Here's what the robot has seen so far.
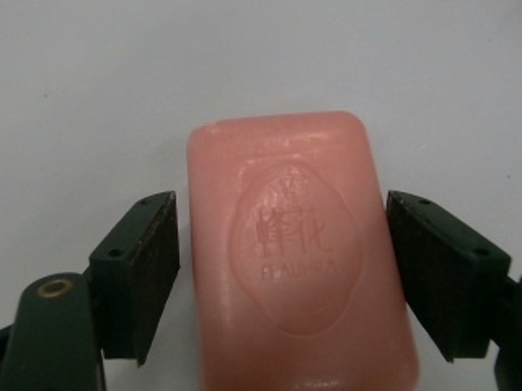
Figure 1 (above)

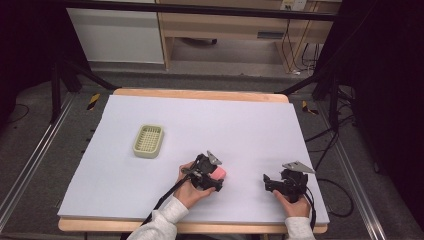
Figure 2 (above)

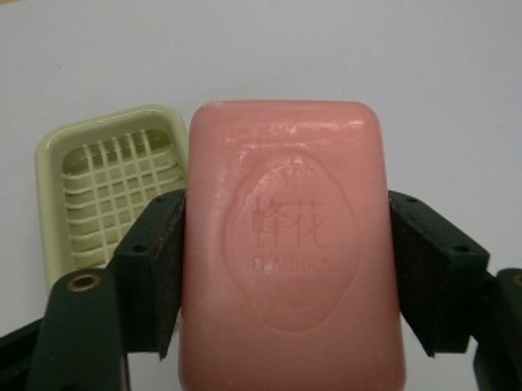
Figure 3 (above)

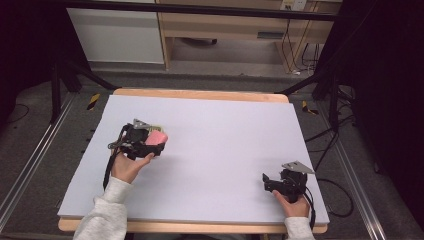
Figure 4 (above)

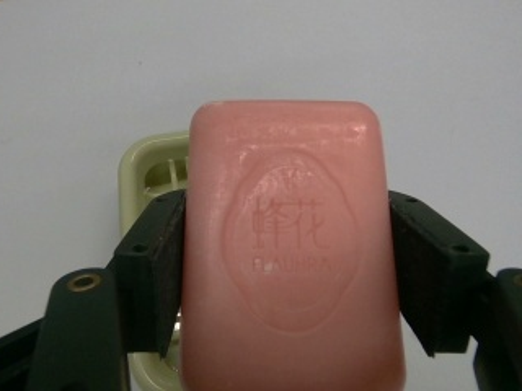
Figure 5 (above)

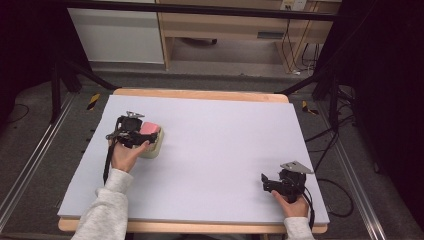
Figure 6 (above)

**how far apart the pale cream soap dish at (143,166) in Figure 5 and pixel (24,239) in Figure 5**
7.6cm or so.

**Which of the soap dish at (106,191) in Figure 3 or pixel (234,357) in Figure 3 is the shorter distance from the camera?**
Pixel (234,357) in Figure 3, I think.

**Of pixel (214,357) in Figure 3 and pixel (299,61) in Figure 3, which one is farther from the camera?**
Pixel (299,61) in Figure 3, I'd say.

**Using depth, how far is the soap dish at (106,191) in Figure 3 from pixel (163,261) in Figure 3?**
The distance is about 14.5cm.

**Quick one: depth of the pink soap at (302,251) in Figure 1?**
It's about 8.2cm away.

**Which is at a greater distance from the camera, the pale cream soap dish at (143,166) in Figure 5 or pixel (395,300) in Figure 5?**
The pale cream soap dish at (143,166) in Figure 5 is further.

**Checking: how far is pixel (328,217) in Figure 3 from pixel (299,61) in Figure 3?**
The distance is about 22.0cm.

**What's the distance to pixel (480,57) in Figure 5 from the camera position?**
Pixel (480,57) in Figure 5 sits about 26.0cm away.

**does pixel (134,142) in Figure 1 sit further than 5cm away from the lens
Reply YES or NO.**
YES.

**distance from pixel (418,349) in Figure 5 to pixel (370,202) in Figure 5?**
approx 12.4cm

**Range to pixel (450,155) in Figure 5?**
It's roughly 22.2cm from the lens.

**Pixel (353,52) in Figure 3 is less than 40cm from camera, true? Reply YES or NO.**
YES.

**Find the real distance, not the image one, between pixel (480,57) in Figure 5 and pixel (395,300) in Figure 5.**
Roughly 25.1cm in a straight line.

